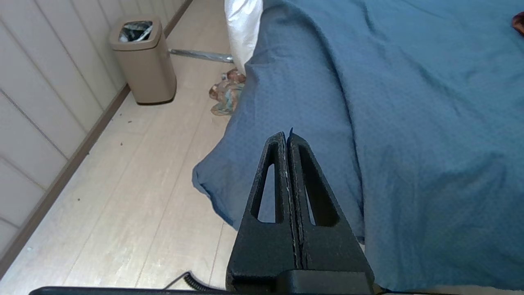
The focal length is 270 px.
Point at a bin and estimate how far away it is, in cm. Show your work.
Location: (143, 62)
Edges: (120, 67), (170, 53)
Span in pixels = sqrt((170 - 120)^2 + (67 - 53)^2) = 52 px
True span ≈ 21.5 cm
Depth = focal length * true span / span in pixels = 270 * 21.5 / 52 = 111.6 cm
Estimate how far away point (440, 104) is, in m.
0.35
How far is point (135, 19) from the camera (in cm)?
112.2
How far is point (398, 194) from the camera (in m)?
0.35
